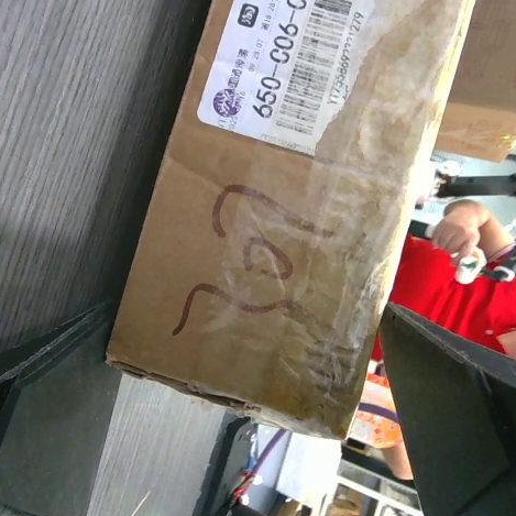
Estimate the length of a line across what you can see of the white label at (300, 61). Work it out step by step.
Physical span ~ 4.0 cm
Opposite edges: (222, 35), (354, 79)
Apparent span = sqrt((354 - 222)**2 + (79 - 35)**2) = 139 px
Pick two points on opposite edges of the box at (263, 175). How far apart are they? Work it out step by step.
Physical span ~ 7.2 cm
Opposite edges: (168, 147), (409, 218)
Apparent span = sqrt((409 - 168)**2 + (218 - 147)**2) = 251 px
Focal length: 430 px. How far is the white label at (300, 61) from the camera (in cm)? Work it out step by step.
Depth = focal length * physical span / apparent span = 430 * 4.0 / 139 = 12.4 cm
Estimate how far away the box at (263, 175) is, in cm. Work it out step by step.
Depth = focal length * physical span / apparent span = 430 * 7.2 / 251 = 12.3 cm
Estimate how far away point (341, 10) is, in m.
0.123
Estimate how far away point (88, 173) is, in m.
0.122
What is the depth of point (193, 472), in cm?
28.6
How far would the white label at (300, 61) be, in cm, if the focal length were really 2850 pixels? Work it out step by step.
Depth = focal length * physical span / apparent span = 2850 * 4.0 / 139 = 82.0 cm
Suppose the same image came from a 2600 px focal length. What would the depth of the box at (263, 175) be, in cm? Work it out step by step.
Depth = focal length * physical span / apparent span = 2600 * 7.2 / 251 = 74.6 cm
